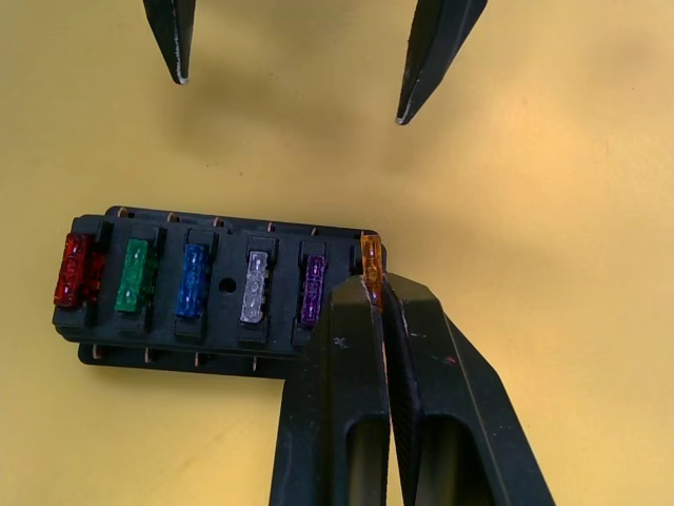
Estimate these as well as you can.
In camera coordinates, the surface at (x=96, y=376) has a depth of 13cm.
The distance from the camera to the orange fuse at pixel (x=370, y=255) comes out to 10cm.
Measured from the camera, the surface at (x=308, y=111) is 15cm away.
